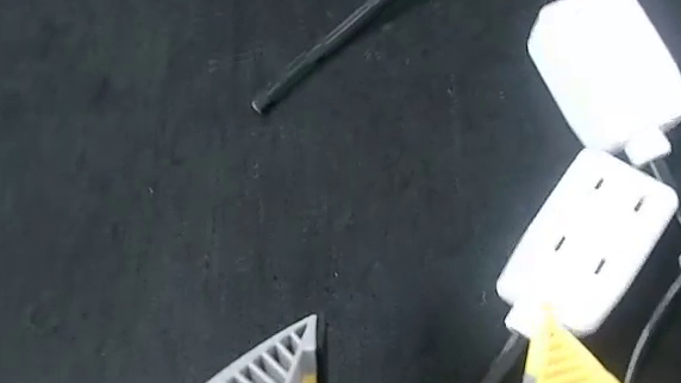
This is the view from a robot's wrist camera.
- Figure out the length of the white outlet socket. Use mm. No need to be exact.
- 58 millimeters.
